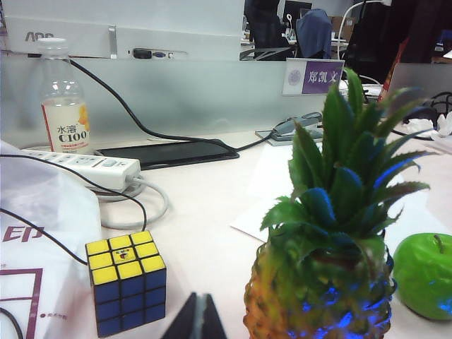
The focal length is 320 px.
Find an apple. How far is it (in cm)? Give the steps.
Location: (422, 257)
Edges: (422, 233), (422, 315)
Apparent size = 315 - 233 = 82 px
Physical size: about 7.7 cm
Depth = focal length * physical size / apparent size = 320 * 7.7 / 82 = 30.0 cm
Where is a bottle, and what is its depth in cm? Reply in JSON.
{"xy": [63, 105], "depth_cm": 49.9}
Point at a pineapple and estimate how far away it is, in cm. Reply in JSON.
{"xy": [320, 284], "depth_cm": 19.3}
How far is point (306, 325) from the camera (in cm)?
20.0
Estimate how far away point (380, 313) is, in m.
0.200
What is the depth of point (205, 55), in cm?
81.2
